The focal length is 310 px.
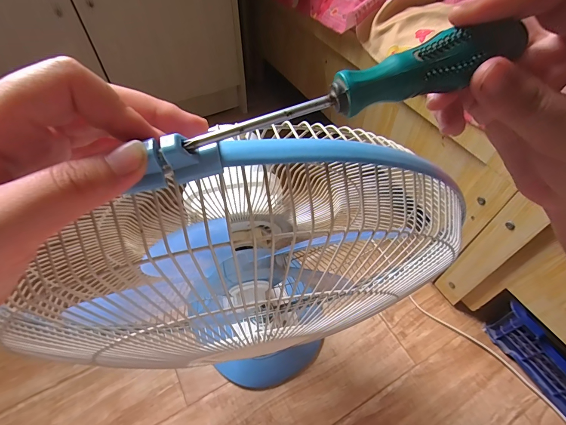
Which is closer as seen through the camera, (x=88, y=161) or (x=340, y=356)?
(x=88, y=161)

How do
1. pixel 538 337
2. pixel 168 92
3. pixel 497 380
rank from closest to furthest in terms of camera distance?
1. pixel 538 337
2. pixel 497 380
3. pixel 168 92

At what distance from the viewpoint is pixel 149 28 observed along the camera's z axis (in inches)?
30.22

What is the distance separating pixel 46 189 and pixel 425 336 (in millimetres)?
695

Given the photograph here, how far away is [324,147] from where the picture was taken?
0.519ft

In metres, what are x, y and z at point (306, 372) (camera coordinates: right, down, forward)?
(0.044, 0.302, 0.591)

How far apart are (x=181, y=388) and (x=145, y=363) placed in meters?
0.342

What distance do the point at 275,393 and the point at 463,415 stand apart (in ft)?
1.090

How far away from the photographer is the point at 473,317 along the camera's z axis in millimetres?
663

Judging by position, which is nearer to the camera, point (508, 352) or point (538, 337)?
point (538, 337)

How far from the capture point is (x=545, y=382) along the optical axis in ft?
1.843

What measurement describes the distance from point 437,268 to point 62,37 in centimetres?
83.9

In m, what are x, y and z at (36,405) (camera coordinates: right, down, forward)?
(-0.427, 0.335, 0.543)

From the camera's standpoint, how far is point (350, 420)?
1.781ft

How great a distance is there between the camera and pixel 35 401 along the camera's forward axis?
1.793 feet

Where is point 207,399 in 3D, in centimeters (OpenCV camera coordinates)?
(-13.5, 33.3, 55.9)

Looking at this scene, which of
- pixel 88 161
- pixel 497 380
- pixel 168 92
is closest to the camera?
pixel 88 161

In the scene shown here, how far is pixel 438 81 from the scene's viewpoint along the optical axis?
0.135 metres

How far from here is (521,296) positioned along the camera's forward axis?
52.9 centimetres

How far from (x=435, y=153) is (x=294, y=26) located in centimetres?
49.8

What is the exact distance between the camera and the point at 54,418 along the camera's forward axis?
53.3 cm

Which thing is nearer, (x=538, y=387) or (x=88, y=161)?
(x=88, y=161)

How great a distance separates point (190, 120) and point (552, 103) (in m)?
0.161
